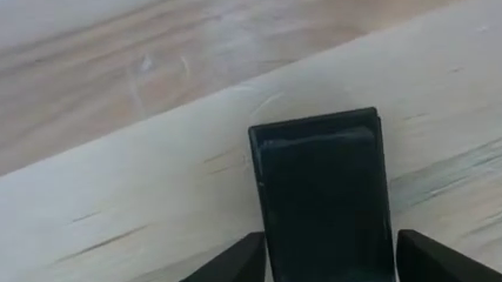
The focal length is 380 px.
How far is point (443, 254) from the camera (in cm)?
8.7
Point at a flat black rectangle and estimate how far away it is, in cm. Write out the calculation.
Pixel: (323, 220)
Edges: (265, 232), (389, 213)
Size in the image = sqrt((389 - 265)^2 + (232 - 213)^2) = 125 px
Real size: about 3.4 cm
Depth = focal length * real size / size in the image = 380 * 3.4 / 125 = 10.3 cm
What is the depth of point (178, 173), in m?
0.12
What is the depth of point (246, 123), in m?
0.12
